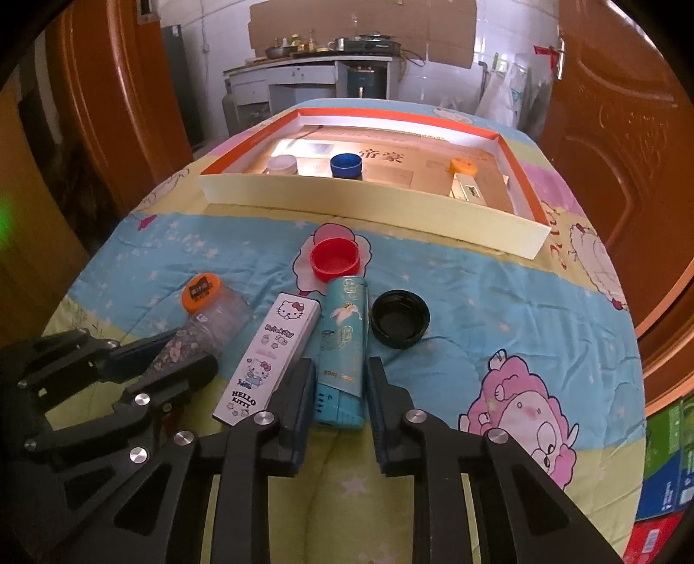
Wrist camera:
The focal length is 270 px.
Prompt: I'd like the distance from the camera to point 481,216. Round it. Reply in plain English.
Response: Point 481,216 has a depth from the camera of 6 inches.

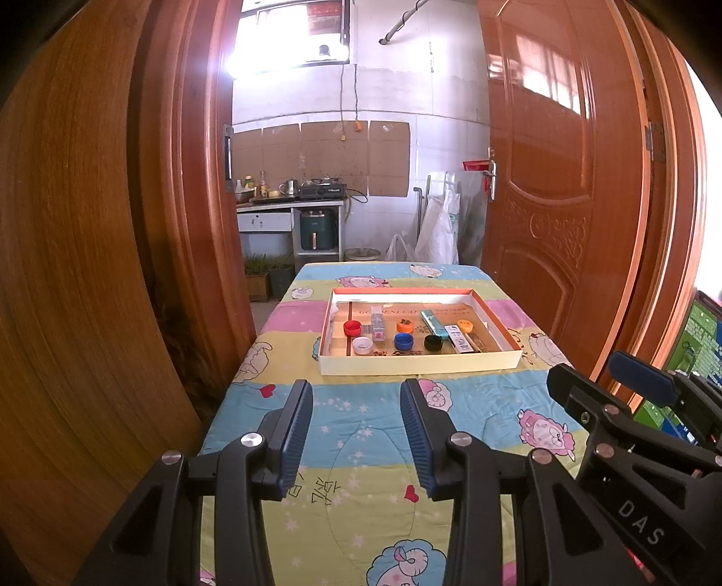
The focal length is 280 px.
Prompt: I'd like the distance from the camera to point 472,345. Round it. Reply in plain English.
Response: Point 472,345 has a depth from the camera of 16 inches.

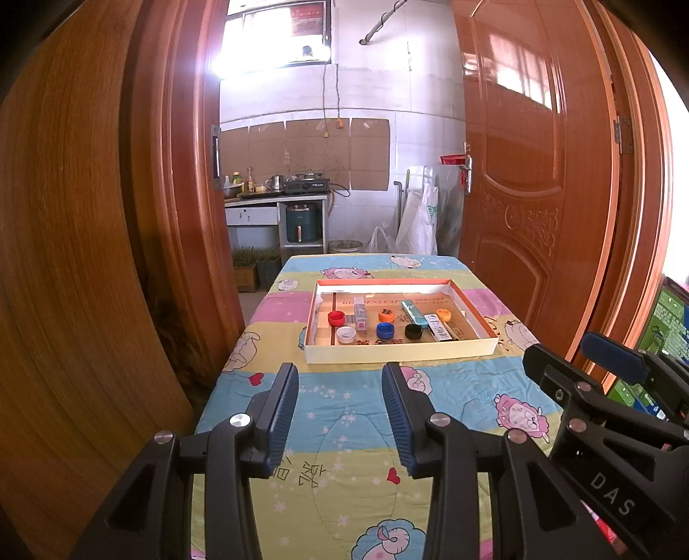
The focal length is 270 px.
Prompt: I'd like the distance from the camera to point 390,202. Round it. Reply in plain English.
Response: Point 390,202 has a depth from the camera of 86 inches.

